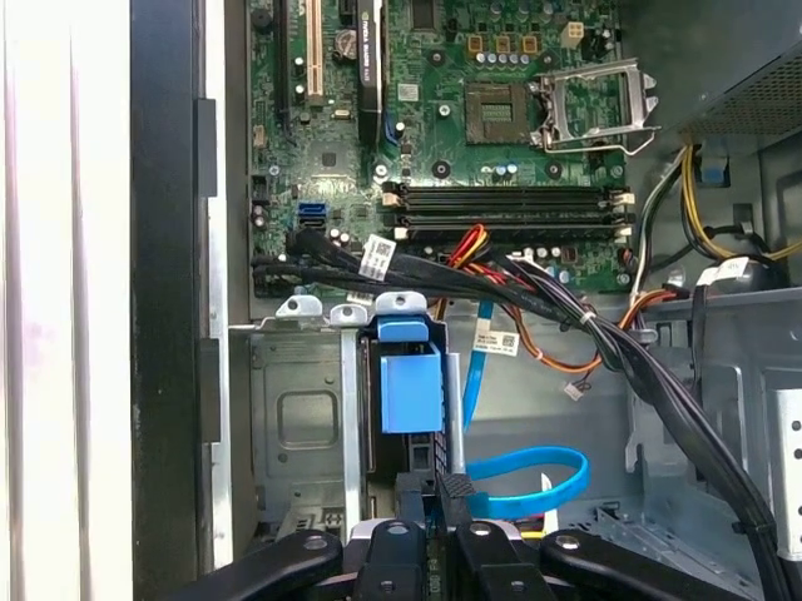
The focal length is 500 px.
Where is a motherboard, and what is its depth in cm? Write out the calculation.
Position in the image: (399, 109)
Opposite edges: (251, 146), (607, 146)
Apparent span = 607 − 251 = 356 px
Actual span ≈ 22.8 cm
Distance from the camera = focal length × actual span ÷ apparent span = 500 × 22.8 ÷ 356 = 32.0 cm
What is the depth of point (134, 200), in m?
0.147
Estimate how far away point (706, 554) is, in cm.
26.7
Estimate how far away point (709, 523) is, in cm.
26.5
